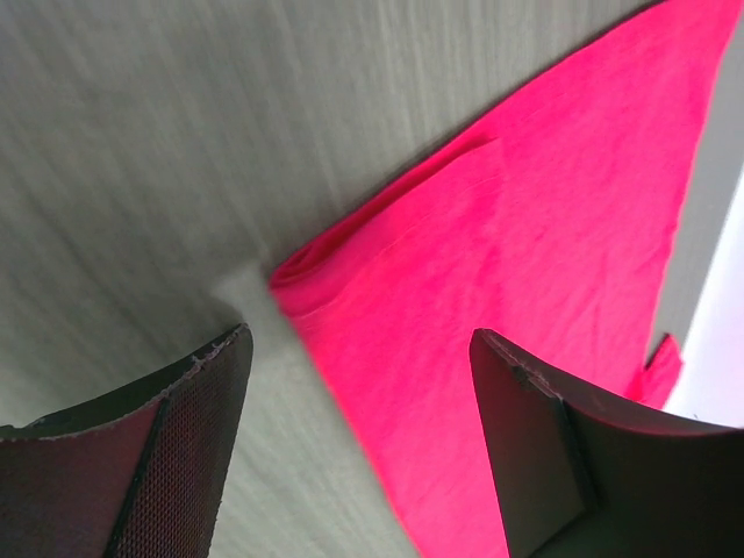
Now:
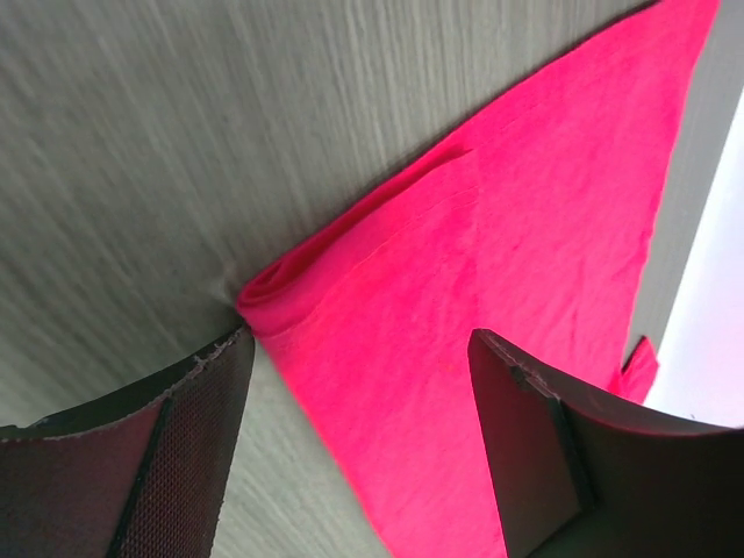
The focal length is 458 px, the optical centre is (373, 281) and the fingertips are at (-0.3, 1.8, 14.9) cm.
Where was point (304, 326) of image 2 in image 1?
[332, 307]
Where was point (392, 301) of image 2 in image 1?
[417, 287]
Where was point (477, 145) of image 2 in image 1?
[502, 134]
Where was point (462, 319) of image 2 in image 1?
[485, 308]
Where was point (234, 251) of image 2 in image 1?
[268, 234]
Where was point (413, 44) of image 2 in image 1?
[440, 34]
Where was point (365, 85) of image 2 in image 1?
[394, 74]
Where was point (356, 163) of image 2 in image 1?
[385, 149]
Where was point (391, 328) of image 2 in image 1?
[416, 314]
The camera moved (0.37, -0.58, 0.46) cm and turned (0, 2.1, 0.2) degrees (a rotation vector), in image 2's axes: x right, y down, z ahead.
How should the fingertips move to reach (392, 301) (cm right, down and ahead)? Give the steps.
Same point in image 1: (417, 287)
Lens distortion: small
Corrected for the turn = (417, 287) rotated by (0, -2.1, -0.2) degrees = (400, 287)
Disparity in y = 287 − 301 = -14 px
Pixels from centre = 287 − 281 = 6 px
Depth = (focal length × move down − pixels from centre × move ahead) / disparity = (458 × (-0.58) − 6 × 0.46) / (-14) = (-265.64 − 2.76) / (-14) = -268.4 / (-14) = 19.2 cm
Right of the camera = (x − centre x) × depth / focal length = (392 − 373) × 19.2 / 458 = 0.8 cm
Down from the camera = (y − centre y) × depth / focal length = (301 − 281) × 19.2 / 458 = 0.8 cm
From the fingertips = (right, down, depth) − fingertips = (0.8, 0.8, 19.2) − (-0.3, 1.8, 14.9) = (1.1, -1.0, 4.3) cm
Between the fingers? no
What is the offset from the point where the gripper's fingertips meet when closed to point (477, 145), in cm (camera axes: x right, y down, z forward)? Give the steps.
Same point in image 1: (502, 134)
Lens distortion: small
Corrected for the turn = (502, 134) rotated by (0, -2.1, -0.2) degrees = (484, 135)
Disparity in y = 135 − 145 = -10 px
Pixels from centre = 135 − 281 = -146 px
Depth = (focal length × move down − pixels from centre × move ahead) / disparity = (458 × (-0.58) − (-146) × 0.46) / (-10) = (-265.64 − (-67.16)) / (-10) = -198.48 / (-10) = 19.8 cm
Right of the camera = (x − centre x) × depth / focal length = (477 − 373) × 19.8 / 458 = 4.5 cm
Down from the camera = (y − centre y) × depth / focal length = (145 − 281) × 19.8 / 458 = -5.9 cm
From the fingertips = (right, down, depth) − fingertips = (4.5, -5.9, 19.8) − (-0.3, 1.8, 14.9) = (4.8, -7.7, 4.9) cm
Between the fingers? no
